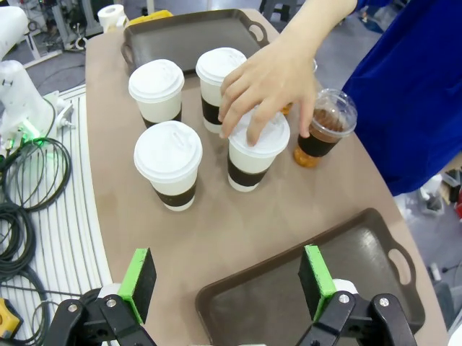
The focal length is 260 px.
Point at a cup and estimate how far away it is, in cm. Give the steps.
Location: (167, 155)
Edges: (133, 158), (197, 169)
Apparent size = √((197 - 133)² + (169 - 158)²) = 65 px
True size ≈ 8.4 cm
Distance = focal length · true size / apparent size = 260 · 8.4 / 65 = 33.6 cm
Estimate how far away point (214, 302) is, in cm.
39.2
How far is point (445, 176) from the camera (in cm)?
164.0
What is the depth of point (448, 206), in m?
1.62
